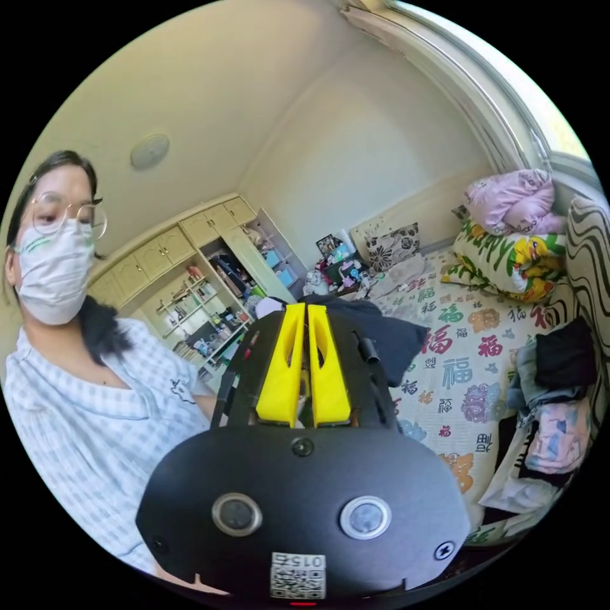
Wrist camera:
camera to pixel column 411, row 189 distance pls
Answer:
around 4.8ft
Let me know the depth of pixel column 417, row 432.
Answer:
around 1.6ft
Tell me how far into the scene pixel column 447, row 241 sits, measured from the camera.
Answer:
around 4.8ft
From this vantage point, how far off is pixel column 213, row 342?
Answer:
around 7.8ft
What's the length of the vector from pixel column 213, row 342 to pixel column 180, row 274?
Answer:
around 4.4ft
Camera-to-pixel column 313, row 189 range?
Answer:
around 7.0ft
Say the depth of pixel column 180, row 274.
Answer:
around 8.4ft
Please tell me the depth of pixel column 248, row 216 as seen from the camera.
Answer:
around 9.6ft
